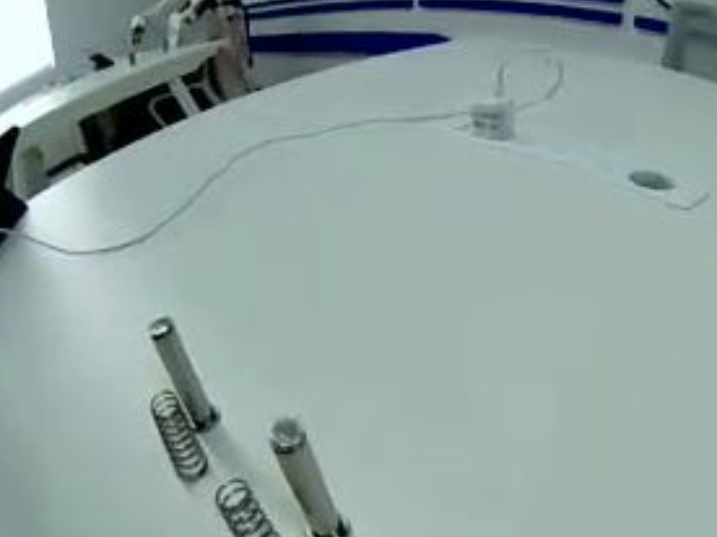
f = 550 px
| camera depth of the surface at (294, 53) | 393.0 cm. |
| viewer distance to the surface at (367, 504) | 19.6 cm. |
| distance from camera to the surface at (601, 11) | 200.8 cm. |
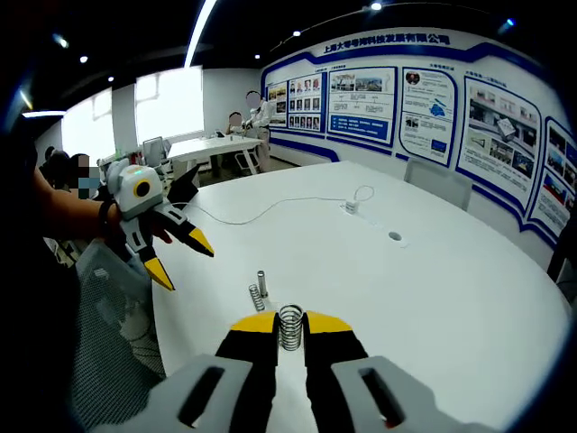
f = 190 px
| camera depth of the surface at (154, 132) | 310.2 cm. |
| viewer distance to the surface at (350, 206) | 56.9 cm. |
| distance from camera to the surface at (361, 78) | 186.5 cm. |
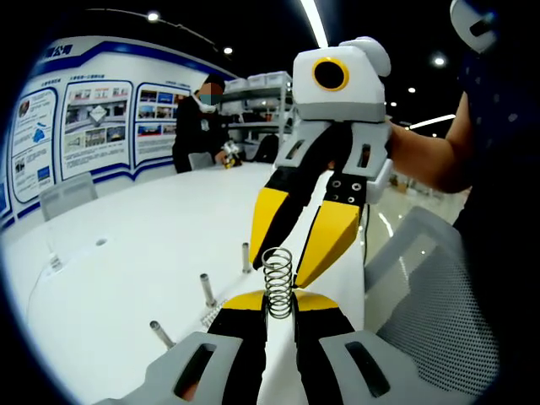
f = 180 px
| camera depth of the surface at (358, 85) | 9.4 cm. |
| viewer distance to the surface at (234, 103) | 283.4 cm. |
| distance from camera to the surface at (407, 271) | 23.0 cm. |
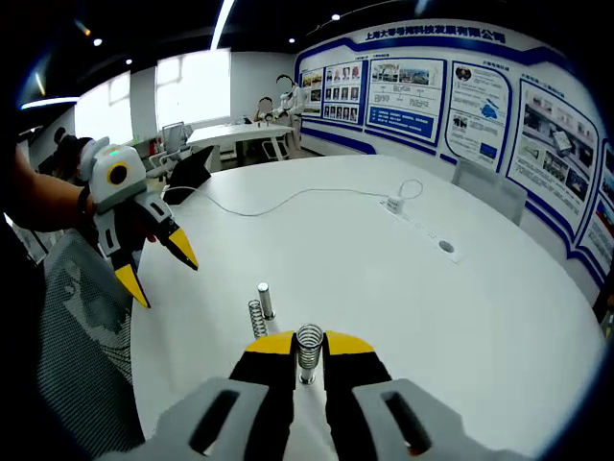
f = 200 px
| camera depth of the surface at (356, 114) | 261.1 cm. |
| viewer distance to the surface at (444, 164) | 172.2 cm. |
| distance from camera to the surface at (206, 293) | 25.8 cm. |
